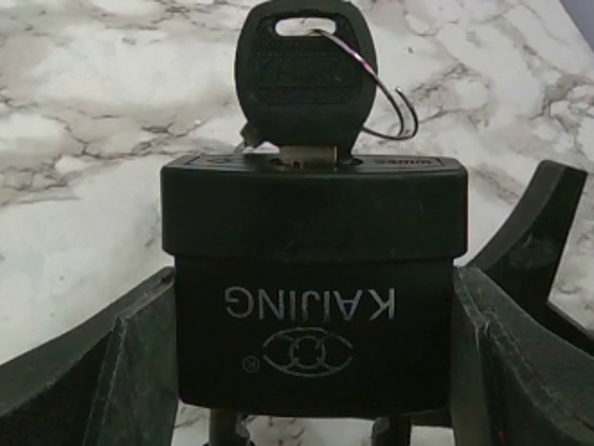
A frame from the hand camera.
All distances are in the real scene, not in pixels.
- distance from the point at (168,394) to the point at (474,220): 35.8 cm
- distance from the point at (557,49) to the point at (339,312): 54.6 cm
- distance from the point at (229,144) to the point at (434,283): 29.0 cm
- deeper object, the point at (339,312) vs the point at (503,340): The point at (339,312)
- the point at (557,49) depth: 59.7 cm
